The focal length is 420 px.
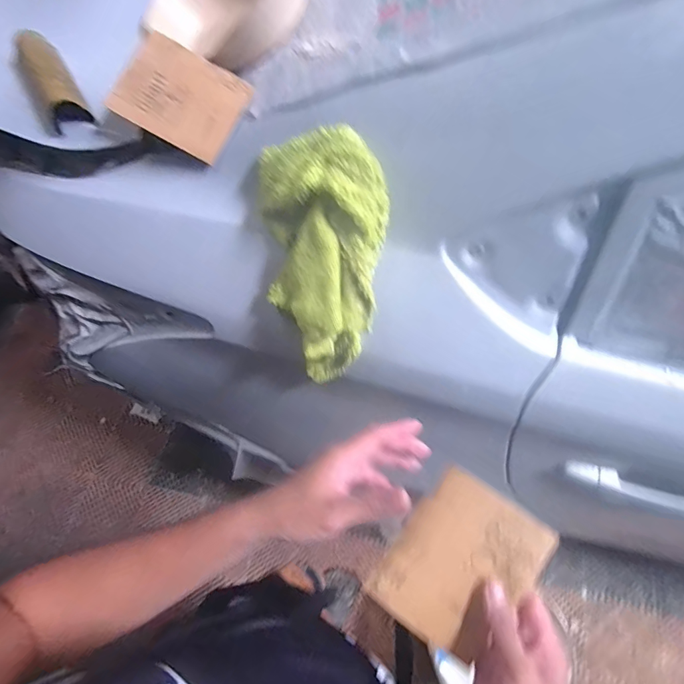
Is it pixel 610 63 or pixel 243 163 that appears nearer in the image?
pixel 610 63

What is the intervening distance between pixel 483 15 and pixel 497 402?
41.2cm

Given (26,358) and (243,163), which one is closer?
(243,163)

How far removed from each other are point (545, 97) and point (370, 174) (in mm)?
167

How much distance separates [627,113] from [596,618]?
134.0 cm

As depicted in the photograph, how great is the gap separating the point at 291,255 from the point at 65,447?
1345mm

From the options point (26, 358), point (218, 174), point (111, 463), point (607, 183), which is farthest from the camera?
point (26, 358)

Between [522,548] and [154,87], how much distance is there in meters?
0.620

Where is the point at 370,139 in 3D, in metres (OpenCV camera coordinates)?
(0.031, -0.216, 0.448)

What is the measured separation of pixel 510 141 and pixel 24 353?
1.800m

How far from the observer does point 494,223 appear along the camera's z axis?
0.435 metres

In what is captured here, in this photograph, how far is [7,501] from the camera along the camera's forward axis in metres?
1.317

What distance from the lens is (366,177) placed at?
16.55 inches

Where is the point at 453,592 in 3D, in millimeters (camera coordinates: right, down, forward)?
(97, 218, 366)

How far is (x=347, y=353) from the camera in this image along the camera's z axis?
0.515 metres

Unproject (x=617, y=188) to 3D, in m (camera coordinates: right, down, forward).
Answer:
(0.250, -0.139, 0.380)

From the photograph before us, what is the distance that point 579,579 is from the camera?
1204 mm

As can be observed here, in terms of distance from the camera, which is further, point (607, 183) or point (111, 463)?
point (111, 463)

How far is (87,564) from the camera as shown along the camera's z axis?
1.113 feet

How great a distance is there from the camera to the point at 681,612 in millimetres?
1150

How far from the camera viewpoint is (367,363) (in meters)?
0.568

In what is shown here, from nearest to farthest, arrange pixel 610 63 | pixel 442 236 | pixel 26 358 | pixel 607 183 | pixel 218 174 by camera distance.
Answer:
pixel 610 63, pixel 607 183, pixel 442 236, pixel 218 174, pixel 26 358

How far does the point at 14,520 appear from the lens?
1.278m
